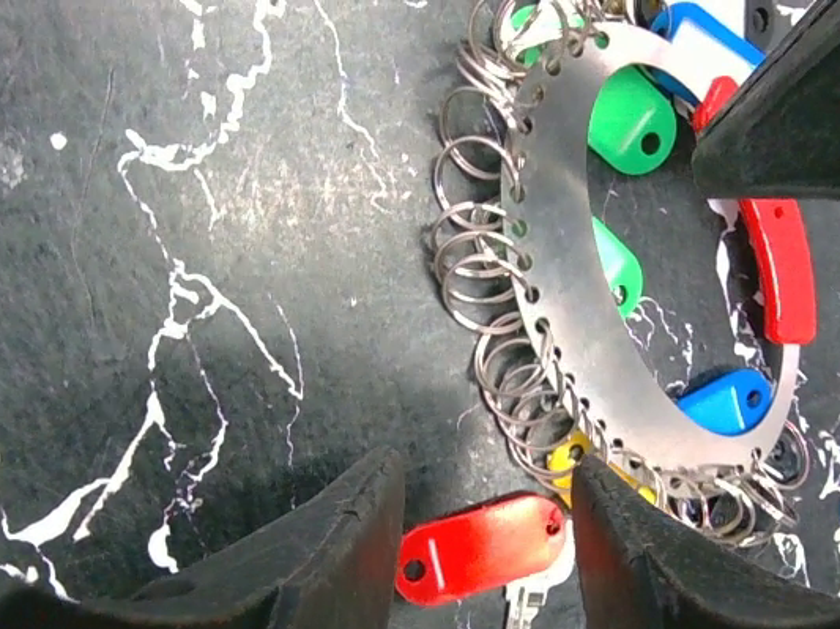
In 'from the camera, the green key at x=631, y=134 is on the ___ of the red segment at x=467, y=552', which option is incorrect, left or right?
left

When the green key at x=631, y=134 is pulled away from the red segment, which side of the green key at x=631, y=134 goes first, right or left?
right

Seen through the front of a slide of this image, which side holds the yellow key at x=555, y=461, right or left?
right

